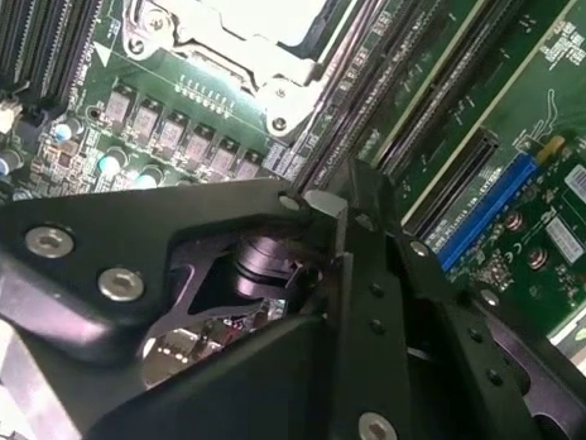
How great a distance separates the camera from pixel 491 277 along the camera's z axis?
0.170 metres

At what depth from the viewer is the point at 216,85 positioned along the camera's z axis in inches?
7.10

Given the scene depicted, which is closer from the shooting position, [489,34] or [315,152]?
[489,34]

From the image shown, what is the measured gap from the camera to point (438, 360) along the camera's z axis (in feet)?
0.311

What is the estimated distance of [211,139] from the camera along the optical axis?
0.622ft

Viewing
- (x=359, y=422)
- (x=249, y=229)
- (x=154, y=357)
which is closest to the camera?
(x=359, y=422)

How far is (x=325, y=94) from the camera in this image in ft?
0.581

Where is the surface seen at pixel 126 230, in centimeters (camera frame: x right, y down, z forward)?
(-2.8, 0.2, 8.5)

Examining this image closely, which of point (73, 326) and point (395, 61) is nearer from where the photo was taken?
point (73, 326)

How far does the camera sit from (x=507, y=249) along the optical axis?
0.168 meters

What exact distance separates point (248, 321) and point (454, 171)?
11.7 centimetres

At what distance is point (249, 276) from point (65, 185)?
128 millimetres

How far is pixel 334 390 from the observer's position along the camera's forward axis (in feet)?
0.225

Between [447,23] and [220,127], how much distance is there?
0.289 feet

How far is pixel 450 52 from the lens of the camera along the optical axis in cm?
16.4

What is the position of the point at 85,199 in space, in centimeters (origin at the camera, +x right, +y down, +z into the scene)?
(-3.5, -0.4, 8.7)

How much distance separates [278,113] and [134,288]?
11.9 cm

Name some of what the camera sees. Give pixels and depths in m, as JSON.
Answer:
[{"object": "graphics card", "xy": [582, 232], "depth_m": 0.139}]
